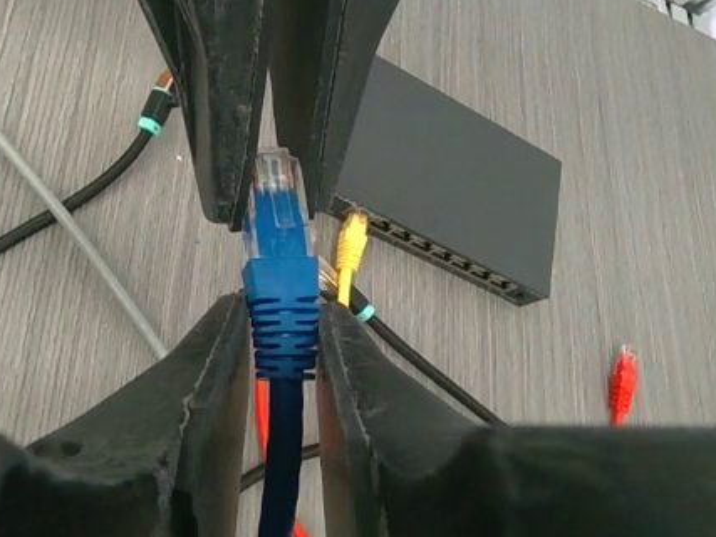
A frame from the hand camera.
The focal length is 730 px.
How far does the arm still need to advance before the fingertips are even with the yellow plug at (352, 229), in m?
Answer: 0.169 metres
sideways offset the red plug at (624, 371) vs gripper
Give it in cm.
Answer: right 21.6 centimetres
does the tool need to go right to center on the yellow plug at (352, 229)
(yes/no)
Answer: yes
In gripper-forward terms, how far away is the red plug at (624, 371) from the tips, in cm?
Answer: 14.3 centimetres
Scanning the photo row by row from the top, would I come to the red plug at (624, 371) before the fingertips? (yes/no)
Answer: no
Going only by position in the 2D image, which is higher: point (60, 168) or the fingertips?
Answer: point (60, 168)
